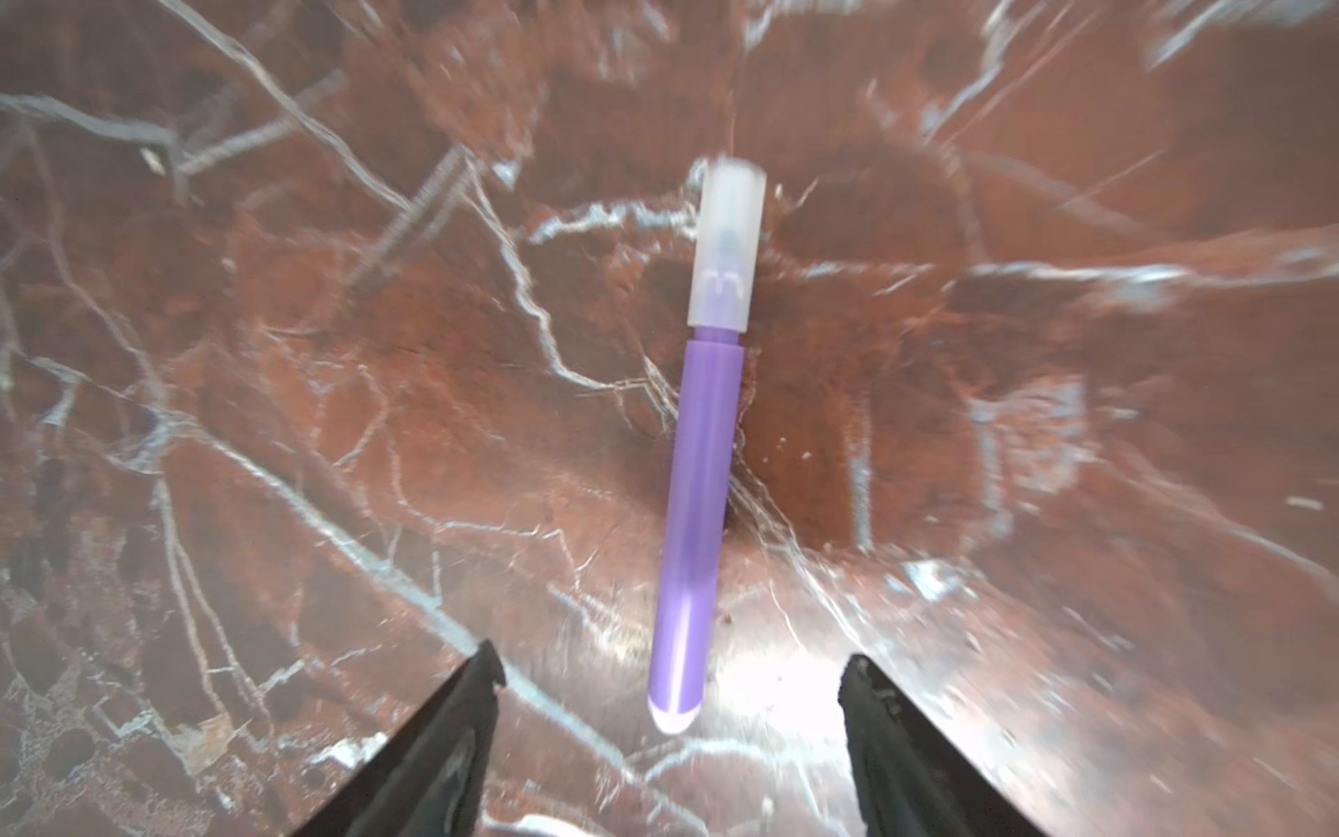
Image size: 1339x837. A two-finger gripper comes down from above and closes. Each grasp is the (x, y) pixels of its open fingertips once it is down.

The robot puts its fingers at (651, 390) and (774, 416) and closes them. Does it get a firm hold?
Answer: Yes

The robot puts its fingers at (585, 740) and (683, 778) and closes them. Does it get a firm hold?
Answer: No

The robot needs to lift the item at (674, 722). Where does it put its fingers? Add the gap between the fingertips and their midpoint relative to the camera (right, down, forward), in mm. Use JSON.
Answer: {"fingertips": [[639, 447], [775, 470]], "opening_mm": 37, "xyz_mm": [10, 11, 128]}

